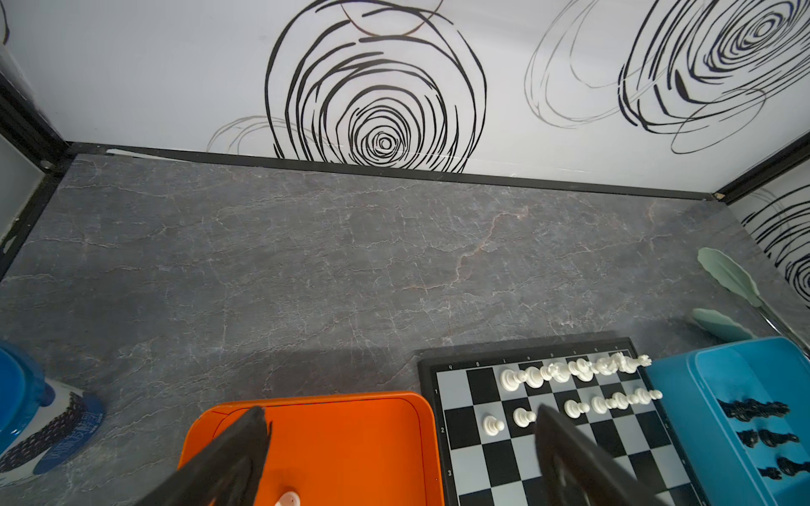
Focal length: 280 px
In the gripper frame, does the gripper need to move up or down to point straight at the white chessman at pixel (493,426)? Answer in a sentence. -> For pointing at the white chessman at pixel (493,426), the required vertical shift in the tool frame is down.
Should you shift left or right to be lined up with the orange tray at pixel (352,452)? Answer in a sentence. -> To bring the tool in line with the orange tray at pixel (352,452), nudge it left.
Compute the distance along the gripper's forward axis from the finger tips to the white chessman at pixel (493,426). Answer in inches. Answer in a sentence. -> The along-axis distance from the fingertips to the white chessman at pixel (493,426) works out to 4.4 in.
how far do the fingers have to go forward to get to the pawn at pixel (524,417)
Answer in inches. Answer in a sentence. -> Counting only the direction the gripper points, the pawn at pixel (524,417) is ahead of the jaw tips by 4.7 in.
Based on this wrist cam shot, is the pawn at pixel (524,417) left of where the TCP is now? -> Nope
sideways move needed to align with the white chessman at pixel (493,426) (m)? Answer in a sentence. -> In the left-right direction, the white chessman at pixel (493,426) is displaced from the claw by 0.089 m right.
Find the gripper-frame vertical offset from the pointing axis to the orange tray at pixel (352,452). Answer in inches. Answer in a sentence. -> The gripper's vertical error to the orange tray at pixel (352,452), expressed in its own frame, is 6.8 in down.
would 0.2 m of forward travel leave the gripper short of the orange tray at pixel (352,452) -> Nope
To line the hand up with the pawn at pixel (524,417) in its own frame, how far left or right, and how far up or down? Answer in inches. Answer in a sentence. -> To line the gripper up with the pawn at pixel (524,417) in its own frame, it should move 4.8 in right and 6.6 in down.
